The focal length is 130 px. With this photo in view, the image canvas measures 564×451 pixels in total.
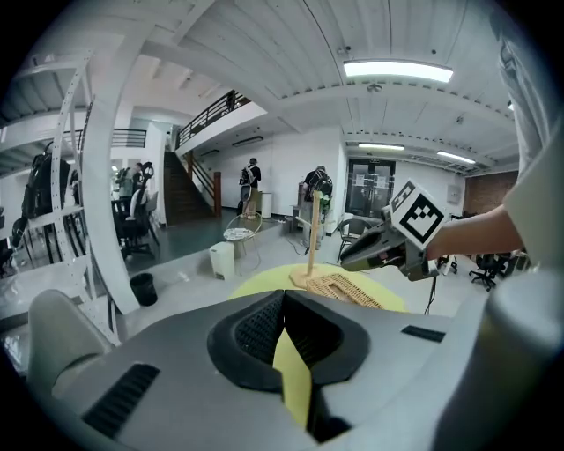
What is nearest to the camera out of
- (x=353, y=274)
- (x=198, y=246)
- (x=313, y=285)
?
(x=313, y=285)

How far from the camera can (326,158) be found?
2.975m

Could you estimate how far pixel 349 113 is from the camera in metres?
2.149

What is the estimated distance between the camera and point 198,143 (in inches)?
139.72

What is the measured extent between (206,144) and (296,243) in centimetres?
427.3

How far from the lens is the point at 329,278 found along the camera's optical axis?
1.221 ft

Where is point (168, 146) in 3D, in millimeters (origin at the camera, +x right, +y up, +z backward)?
(-5575, 3861, -4765)

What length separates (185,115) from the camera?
4479 millimetres

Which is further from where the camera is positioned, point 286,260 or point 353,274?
point 286,260

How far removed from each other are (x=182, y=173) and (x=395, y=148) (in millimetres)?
6648

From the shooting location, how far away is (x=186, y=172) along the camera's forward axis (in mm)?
4088

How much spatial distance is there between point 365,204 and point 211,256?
18.203ft

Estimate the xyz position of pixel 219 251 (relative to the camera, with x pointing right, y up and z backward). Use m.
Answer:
(-0.692, -0.294, -1.379)

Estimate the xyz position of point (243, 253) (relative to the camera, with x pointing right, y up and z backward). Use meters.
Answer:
(-0.644, -0.473, -2.141)

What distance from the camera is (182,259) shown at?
1.357 meters

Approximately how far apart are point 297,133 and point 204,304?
4.041 m

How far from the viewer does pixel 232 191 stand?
189.50 inches

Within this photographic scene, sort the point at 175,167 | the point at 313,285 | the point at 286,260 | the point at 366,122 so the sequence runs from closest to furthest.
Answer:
1. the point at 313,285
2. the point at 286,260
3. the point at 366,122
4. the point at 175,167

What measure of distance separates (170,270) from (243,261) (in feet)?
3.395

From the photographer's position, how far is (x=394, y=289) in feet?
4.399

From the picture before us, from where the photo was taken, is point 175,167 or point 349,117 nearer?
point 349,117

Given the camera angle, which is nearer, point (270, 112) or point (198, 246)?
point (198, 246)

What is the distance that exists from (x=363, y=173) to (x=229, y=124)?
194.20 inches
